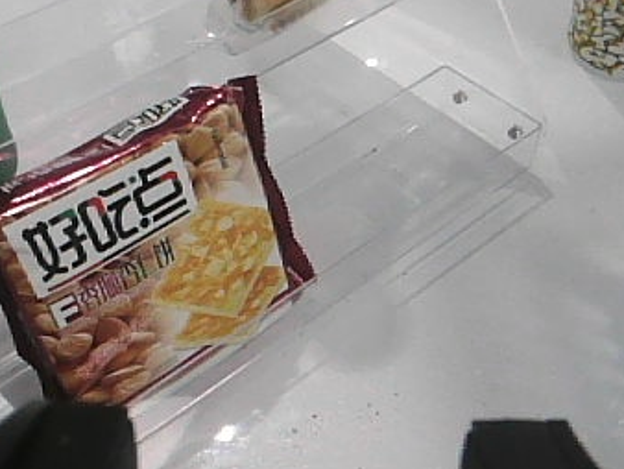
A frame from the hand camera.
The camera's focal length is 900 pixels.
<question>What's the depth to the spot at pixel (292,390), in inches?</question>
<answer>Approx. 17.1 in.</answer>
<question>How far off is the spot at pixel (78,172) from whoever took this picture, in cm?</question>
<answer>Approx. 36.2 cm.</answer>
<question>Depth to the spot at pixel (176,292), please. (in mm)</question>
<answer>Approx. 401 mm.</answer>
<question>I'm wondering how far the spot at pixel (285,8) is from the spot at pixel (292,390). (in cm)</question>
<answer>Approx. 18.8 cm.</answer>
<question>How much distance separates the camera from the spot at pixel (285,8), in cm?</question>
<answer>Approx. 45.1 cm.</answer>
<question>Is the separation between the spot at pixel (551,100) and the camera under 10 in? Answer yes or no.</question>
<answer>No.</answer>
